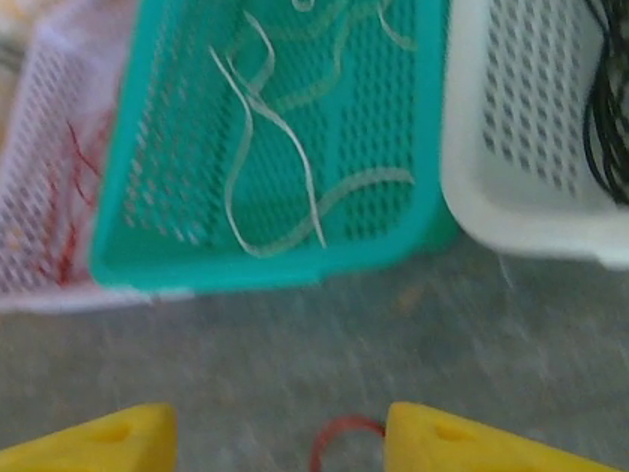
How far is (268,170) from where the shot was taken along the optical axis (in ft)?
1.522

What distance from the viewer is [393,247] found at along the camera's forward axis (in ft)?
0.843

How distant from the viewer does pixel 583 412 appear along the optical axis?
29.3 centimetres

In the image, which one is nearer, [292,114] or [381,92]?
[381,92]

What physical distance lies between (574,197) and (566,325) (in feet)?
0.216

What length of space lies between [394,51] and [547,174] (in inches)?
6.89

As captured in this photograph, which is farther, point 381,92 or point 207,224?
point 207,224

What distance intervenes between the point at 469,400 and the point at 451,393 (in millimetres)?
11

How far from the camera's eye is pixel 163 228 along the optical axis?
43.3 cm

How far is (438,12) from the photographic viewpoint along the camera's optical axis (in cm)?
27.6

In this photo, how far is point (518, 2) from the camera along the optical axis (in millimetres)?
287

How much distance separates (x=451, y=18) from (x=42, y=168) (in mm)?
506

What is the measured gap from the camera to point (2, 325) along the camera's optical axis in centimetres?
66.4

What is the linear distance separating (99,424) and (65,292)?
40.5cm

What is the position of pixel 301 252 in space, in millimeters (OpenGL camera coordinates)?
(-7, -8, -286)

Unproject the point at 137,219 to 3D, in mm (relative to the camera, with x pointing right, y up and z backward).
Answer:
(-129, 12, -420)

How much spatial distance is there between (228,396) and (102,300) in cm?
17.7

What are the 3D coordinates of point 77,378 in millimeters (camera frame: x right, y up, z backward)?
(-226, -135, -548)

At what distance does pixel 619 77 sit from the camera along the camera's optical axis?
1.022ft

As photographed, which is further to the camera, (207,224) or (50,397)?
(50,397)

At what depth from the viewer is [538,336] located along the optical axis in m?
0.314

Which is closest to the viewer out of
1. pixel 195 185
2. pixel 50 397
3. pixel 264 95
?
pixel 195 185

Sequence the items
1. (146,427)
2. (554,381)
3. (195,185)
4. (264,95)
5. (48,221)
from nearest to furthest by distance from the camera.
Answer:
(146,427)
(554,381)
(195,185)
(264,95)
(48,221)
